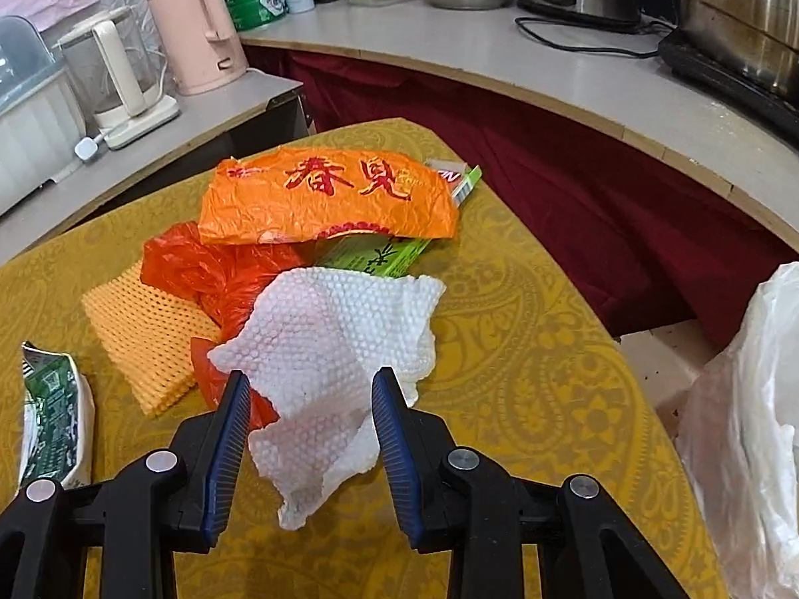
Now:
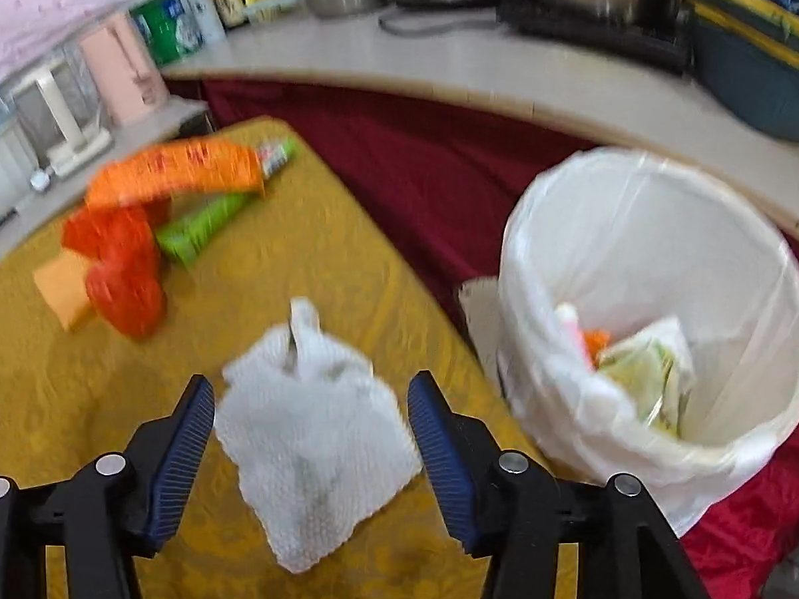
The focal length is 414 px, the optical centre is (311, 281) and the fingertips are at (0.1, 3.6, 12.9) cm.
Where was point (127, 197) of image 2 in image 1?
[275, 229]
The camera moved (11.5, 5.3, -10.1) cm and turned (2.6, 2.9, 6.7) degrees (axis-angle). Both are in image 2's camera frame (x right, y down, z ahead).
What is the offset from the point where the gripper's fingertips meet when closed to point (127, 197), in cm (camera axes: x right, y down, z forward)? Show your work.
Same point in image 1: (275, 229)
Lens distortion: too large to triangulate
Estimated depth ≈ 29.6 cm
Right of the camera ≈ -14.3 cm
Down from the camera ≈ -6.6 cm
From the fingertips = (right, down, depth) - fingertips = (-14.3, -6.6, 29.6) - (0.1, 3.6, 12.9) = (-14.4, -10.2, 16.7) cm
If I closed now, would that point be between the fingertips? no
